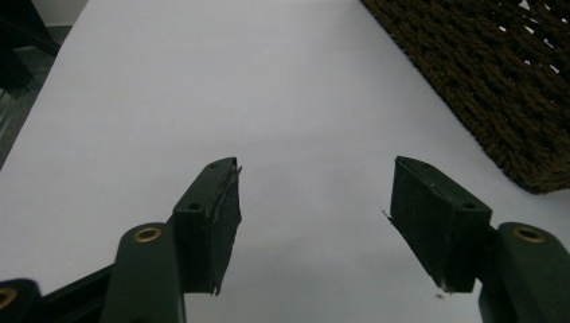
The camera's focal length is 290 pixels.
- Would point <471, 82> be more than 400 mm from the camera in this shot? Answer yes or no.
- no
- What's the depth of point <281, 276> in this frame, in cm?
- roughly 12.9 cm
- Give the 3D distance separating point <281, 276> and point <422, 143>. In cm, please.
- roughly 12.1 cm
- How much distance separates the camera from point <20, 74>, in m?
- roughly 1.156 m
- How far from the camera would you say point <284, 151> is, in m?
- roughly 0.175 m
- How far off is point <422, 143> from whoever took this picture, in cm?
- roughly 18.4 cm
